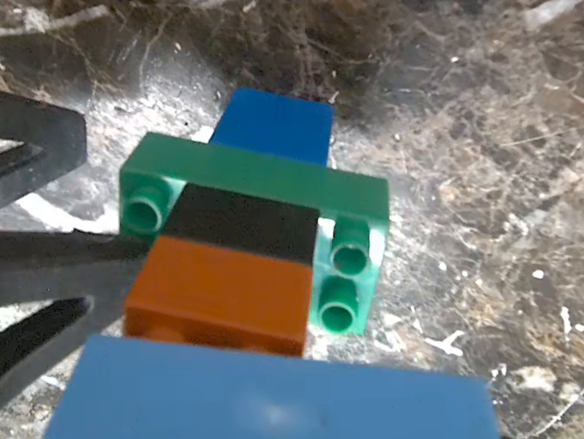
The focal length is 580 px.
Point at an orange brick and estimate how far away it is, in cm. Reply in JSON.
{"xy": [211, 295], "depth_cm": 10.3}
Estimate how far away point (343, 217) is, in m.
0.128
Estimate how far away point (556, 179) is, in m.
0.182
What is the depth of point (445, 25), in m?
0.167
